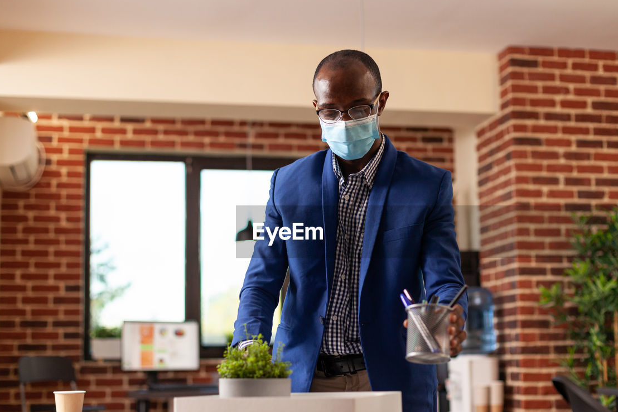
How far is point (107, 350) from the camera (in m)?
5.680
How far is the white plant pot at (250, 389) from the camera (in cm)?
115.3
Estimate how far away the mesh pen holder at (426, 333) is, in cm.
119.6
